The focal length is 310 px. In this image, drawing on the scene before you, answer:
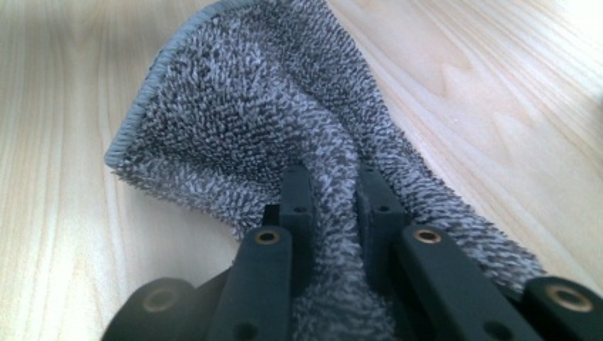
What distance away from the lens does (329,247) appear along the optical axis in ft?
0.262

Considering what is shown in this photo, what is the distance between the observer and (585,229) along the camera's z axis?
0.105 metres

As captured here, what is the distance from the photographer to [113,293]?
10.9cm

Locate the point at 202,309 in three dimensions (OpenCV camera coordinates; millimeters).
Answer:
(-19, 26, 58)

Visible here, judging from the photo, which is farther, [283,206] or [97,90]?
[97,90]

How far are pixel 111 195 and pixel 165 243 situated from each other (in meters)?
0.037

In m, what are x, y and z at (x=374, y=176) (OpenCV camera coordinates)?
(0.021, 0.002, 0.090)

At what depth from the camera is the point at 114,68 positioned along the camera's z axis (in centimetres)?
17.8

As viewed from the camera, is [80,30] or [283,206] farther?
[80,30]

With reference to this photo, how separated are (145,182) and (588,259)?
0.146 m

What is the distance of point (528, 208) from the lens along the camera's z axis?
11.1 cm

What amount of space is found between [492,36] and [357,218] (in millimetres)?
143

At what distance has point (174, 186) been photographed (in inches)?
3.95

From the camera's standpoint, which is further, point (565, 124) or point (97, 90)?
point (97, 90)

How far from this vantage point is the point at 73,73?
0.180 metres

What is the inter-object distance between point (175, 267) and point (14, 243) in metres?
0.071

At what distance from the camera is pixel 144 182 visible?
3.91 inches

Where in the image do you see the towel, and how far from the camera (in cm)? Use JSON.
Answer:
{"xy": [285, 128], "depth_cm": 10.0}
